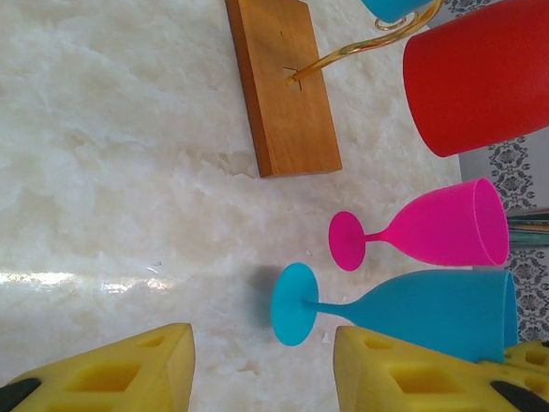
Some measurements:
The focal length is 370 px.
[request] Okay, point (x=170, y=196) versus point (x=229, y=9): which one's closer to the camera?
[reply] point (x=170, y=196)
[request] I'd like the distance from the camera to point (x=517, y=50). (Unit: cm) Don't use digits.
[reply] nineteen centimetres
[request] Range to point (x=79, y=51) in cm? Don't use digits.
[reply] twenty-seven centimetres
[request] Point (x=340, y=286) is how far from the camera in cm? Don't use digits.
[reply] forty-four centimetres
[request] What distance separates point (x=313, y=40) from the camera in cm? Don't use digits.
[reply] forty-five centimetres
[request] Depth estimate for point (x=201, y=49), please. (Unit: cm) Don't use digits.
[reply] thirty-six centimetres
[request] what's the real distance point (x=517, y=50) to point (x=201, y=49)
(Unit: cm) Don't use digits.
[reply] twenty-seven centimetres
